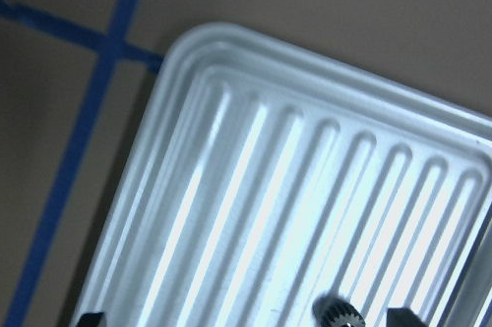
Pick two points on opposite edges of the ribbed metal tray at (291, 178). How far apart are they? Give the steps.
Actual size ≈ 20.3 cm
Edges: (118, 188), (485, 318)
Size in the image = √((485 − 118)² + (318 − 188)²) = 389 px
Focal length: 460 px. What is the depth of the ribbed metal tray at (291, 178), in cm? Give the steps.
Distance = focal length × actual size ÷ size in the image = 460 × 20.3 ÷ 389 = 24.0 cm
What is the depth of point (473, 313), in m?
0.242
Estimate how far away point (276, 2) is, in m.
0.229
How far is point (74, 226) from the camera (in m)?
0.241
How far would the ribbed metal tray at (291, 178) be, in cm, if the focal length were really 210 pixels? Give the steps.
Distance = focal length × actual size ÷ size in the image = 210 × 20.3 ÷ 389 = 11.0 cm
